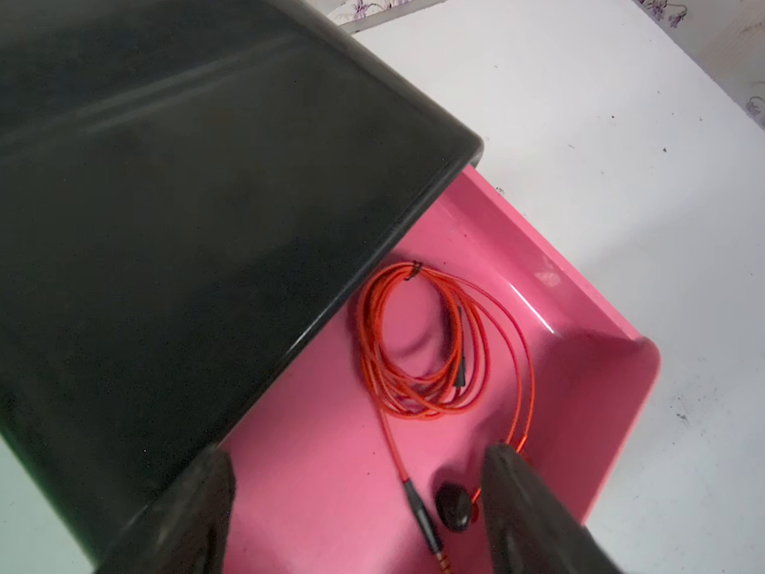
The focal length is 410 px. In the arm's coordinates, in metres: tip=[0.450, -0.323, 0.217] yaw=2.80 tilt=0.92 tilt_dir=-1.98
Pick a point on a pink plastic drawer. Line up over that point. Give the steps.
Pink plastic drawer: pixel (324, 535)
Going straight down, the gripper lands at: (343, 455)
Offset right in the image ~ -0.006 m
Offset up in the image ~ -0.024 m
Image right, in the arm's axes = (cos(yaw), sin(yaw)) = (cos(2.80), sin(2.80)) = (-0.942, 0.335)
Image up, in the arm's axes = (-sin(yaw), cos(yaw)) = (-0.335, -0.942)
Move = offset right * image right + offset up * image up = -0.006 * (-0.942, 0.335) + (-0.024) * (-0.335, -0.942) = (0.014, 0.021) m
New position = tip + move = (0.450, -0.323) + (0.014, 0.021) = (0.464, -0.302) m
Distance to move = sqrt(0.014**2 + 0.021**2) = 0.025 m
Lined up before moving (within 0.02 m)? 0.025 >= 0.02, so no
